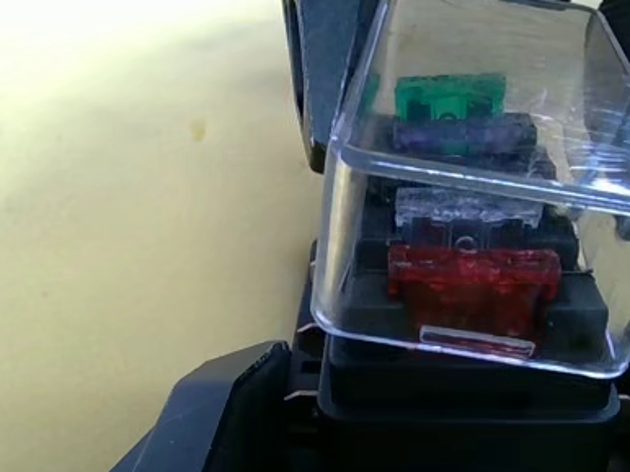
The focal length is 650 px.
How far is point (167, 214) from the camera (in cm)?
13.7
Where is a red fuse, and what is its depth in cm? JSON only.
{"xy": [488, 293], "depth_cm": 7.1}
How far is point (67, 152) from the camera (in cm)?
15.2
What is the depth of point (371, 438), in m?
0.077
